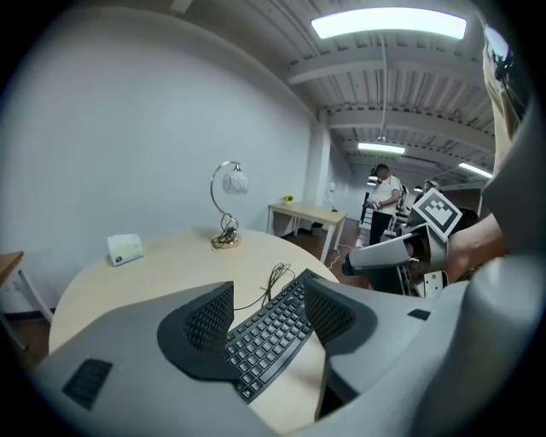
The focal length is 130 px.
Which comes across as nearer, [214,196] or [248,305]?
[248,305]

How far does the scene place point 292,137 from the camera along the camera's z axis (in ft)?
6.601

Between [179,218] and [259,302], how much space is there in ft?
3.622

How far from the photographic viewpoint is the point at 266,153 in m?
1.661

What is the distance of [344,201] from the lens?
584.5 centimetres

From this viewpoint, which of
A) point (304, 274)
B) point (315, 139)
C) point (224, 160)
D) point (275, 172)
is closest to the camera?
point (304, 274)

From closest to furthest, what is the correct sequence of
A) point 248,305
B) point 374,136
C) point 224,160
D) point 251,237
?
point 248,305 < point 251,237 < point 224,160 < point 374,136

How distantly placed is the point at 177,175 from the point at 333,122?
136.19 inches

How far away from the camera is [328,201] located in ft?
11.546

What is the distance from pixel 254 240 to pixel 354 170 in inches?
259.72

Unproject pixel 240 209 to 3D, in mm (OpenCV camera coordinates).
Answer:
(-403, -90, 1565)

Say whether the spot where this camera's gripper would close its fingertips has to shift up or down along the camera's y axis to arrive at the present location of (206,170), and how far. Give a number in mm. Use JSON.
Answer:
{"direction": "up", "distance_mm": 497}

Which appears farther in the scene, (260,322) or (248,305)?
(248,305)

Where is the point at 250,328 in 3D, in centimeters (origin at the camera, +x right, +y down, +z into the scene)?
(-4.7, 23.5, 21.9)

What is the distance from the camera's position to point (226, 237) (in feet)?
1.942

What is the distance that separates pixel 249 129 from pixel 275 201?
44.55 inches

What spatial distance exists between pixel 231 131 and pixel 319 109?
2.591 m

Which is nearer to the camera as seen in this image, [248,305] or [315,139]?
[248,305]

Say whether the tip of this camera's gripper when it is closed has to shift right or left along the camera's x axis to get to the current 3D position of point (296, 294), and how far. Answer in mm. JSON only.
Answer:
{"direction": "right", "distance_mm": 58}

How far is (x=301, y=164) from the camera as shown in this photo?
8.083ft

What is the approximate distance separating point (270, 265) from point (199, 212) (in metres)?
1.014

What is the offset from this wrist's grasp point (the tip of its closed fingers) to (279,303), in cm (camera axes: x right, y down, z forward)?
(0.9, 16.9, 18.4)

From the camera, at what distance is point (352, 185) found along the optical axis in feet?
18.185

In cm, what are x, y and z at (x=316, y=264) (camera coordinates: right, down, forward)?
(18.0, 19.7, 50.2)

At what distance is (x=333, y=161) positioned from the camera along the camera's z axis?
4000mm

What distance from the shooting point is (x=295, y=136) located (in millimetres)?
2072

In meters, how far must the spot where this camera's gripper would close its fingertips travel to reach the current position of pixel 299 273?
0.367
